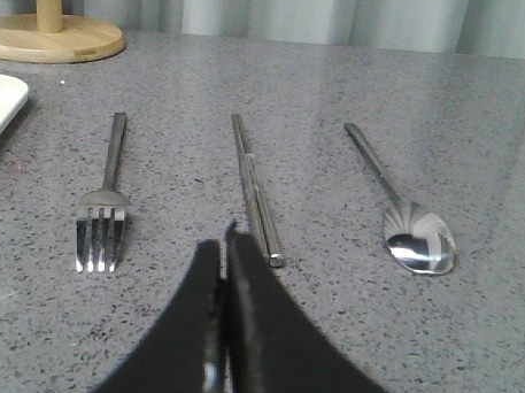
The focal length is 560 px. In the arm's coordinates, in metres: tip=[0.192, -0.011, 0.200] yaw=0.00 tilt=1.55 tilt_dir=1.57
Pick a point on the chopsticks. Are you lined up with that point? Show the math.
Chopsticks: at (254, 187)
Spot straight below the gripper: below the image
Error right in the image ≈ 0.022 m
Error up in the image ≈ 0.207 m
Image right, in the arm's axes = (cos(yaw), sin(yaw)) = (cos(0.00), sin(0.00)) = (1.000, 0.000)
Image up, in the arm's axes = (-sin(yaw), cos(yaw)) = (0.000, 1.000)
Move = error right · image right + error up · image up = 0.022 · (1.000, 0.000) + 0.207 · (0.000, 1.000) = (0.022, 0.207) m
Goal = tip + move = (0.192, -0.011) + (0.022, 0.207) = (0.214, 0.196) m
Distance to move = √(0.022² + 0.207²) = 0.208 m
Lined up (within 0.02 m)? 0.208 ≥ 0.02, so no
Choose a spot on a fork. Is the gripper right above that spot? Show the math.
Fork: at (108, 202)
Spot straight below the gripper: below the image
Error right in the image ≈ -0.057 m
Error up in the image ≈ 0.160 m
Image right, in the arm's axes = (cos(yaw), sin(yaw)) = (cos(0.00), sin(0.00)) = (1.000, 0.000)
Image up, in the arm's axes = (-sin(yaw), cos(yaw)) = (0.000, 1.000)
Move = error right · image right + error up · image up = -0.057 · (1.000, 0.000) + 0.160 · (0.000, 1.000) = (-0.057, 0.160) m
Goal = tip + move = (0.192, -0.011) + (-0.057, 0.160) = (0.135, 0.149) m
Distance to move = √((-0.057)² + 0.160²) = 0.170 m
Lined up (within 0.02 m)? 0.170 ≥ 0.02, so no
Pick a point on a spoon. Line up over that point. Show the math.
Spoon: at (403, 209)
Spot straight below the gripper: below the image
Error right in the image ≈ 0.106 m
Error up in the image ≈ 0.186 m
Image right, in the arm's axes = (cos(yaw), sin(yaw)) = (cos(0.00), sin(0.00)) = (1.000, 0.000)
Image up, in the arm's axes = (-sin(yaw), cos(yaw)) = (0.000, 1.000)
Move = error right · image right + error up · image up = 0.106 · (1.000, 0.000) + 0.186 · (0.000, 1.000) = (0.106, 0.186) m
Goal = tip + move = (0.192, -0.011) + (0.106, 0.186) = (0.298, 0.175) m
Distance to move = √(0.106² + 0.186²) = 0.214 m
Lined up already (within 0.02 m)? 0.214 ≥ 0.02, so no
